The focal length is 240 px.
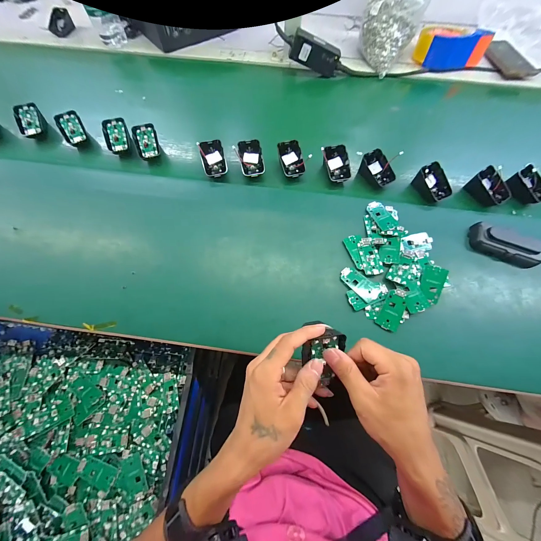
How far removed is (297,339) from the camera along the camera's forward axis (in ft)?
0.774

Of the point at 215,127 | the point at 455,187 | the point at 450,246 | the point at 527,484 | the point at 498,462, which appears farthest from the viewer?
the point at 498,462

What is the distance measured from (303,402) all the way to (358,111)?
76.5 cm

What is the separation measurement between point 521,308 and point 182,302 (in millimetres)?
535

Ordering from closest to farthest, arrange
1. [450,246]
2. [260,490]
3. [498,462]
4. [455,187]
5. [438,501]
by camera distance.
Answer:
[438,501] < [260,490] < [450,246] < [455,187] < [498,462]

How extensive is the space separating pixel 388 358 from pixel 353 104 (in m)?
0.704

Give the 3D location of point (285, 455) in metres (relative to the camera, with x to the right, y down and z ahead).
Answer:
(0.026, 0.320, 0.409)

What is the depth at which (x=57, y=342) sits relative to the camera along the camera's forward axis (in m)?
0.460

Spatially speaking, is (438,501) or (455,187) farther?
(455,187)

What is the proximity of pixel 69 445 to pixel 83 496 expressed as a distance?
8.2 centimetres

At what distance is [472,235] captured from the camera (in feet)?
1.344

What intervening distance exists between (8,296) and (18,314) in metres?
0.034

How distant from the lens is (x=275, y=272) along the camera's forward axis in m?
0.389

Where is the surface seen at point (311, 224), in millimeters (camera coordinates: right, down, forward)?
(73, -83, 422)

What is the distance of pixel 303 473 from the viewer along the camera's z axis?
398 mm

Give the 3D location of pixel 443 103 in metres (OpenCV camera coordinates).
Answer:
(0.491, -0.472, 0.671)

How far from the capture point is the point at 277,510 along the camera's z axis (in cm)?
34.0

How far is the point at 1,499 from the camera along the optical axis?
0.372m

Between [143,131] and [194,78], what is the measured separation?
0.300 meters

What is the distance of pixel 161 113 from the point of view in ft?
1.897

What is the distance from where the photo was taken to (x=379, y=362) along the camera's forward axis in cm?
23.4

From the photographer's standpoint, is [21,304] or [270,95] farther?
[270,95]

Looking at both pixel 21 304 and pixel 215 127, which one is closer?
pixel 21 304
